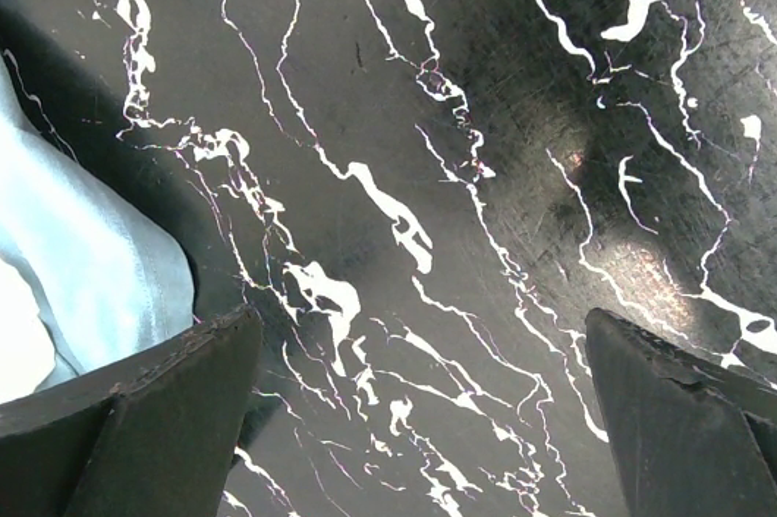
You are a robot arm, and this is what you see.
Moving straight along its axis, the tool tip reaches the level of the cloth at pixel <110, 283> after 0.08 m.
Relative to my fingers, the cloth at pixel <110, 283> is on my left.
